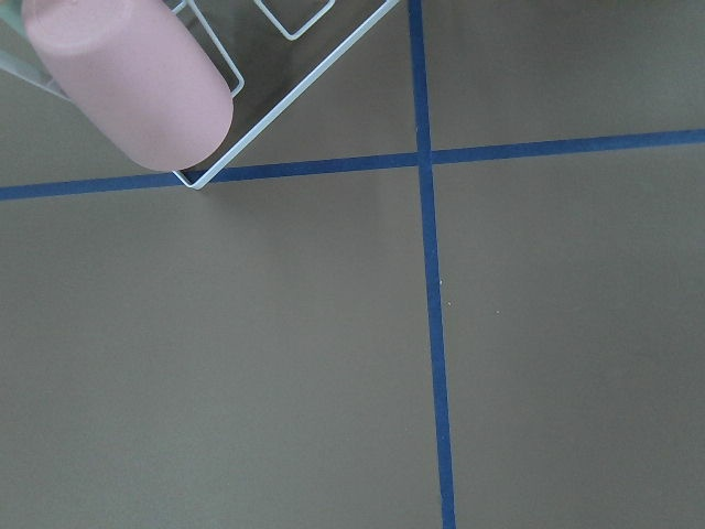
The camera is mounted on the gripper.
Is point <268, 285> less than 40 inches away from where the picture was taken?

Yes

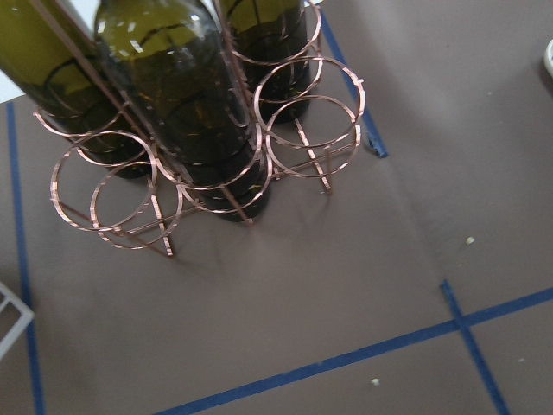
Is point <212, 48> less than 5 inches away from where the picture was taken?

No

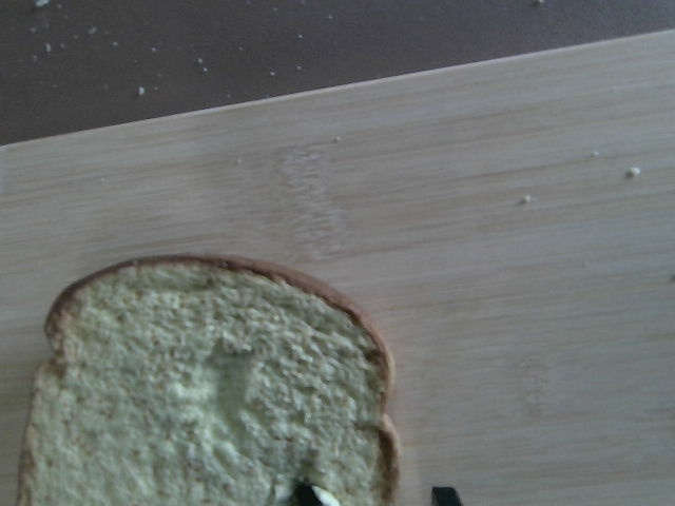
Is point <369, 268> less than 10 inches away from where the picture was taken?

Yes

